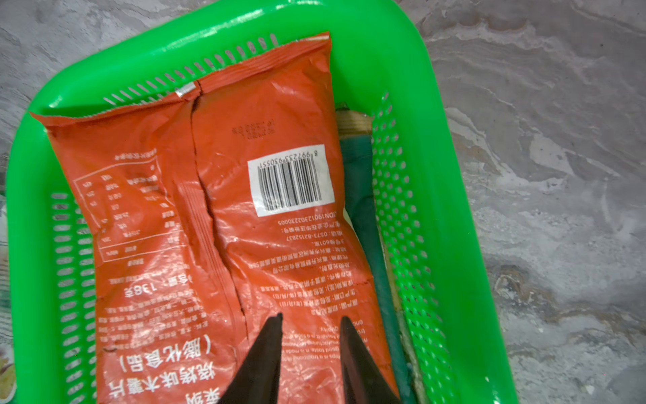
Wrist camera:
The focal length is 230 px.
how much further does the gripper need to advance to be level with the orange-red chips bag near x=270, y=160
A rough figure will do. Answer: 6 centimetres
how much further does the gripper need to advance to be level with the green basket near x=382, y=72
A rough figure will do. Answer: 7 centimetres
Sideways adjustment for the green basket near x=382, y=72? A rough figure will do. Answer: 4 centimetres right
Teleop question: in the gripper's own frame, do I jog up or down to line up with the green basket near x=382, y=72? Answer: Up
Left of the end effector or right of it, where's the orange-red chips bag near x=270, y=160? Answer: Left
